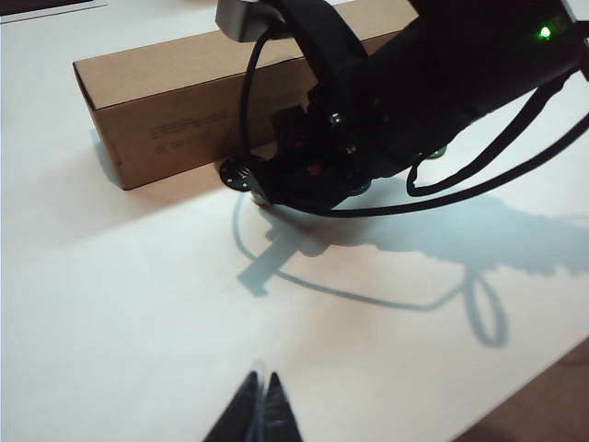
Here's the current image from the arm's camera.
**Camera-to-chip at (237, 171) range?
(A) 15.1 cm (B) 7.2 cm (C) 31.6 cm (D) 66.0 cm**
(C)

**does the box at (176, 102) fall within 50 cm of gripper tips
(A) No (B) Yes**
(B)

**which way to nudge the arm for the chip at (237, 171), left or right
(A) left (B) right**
(A)

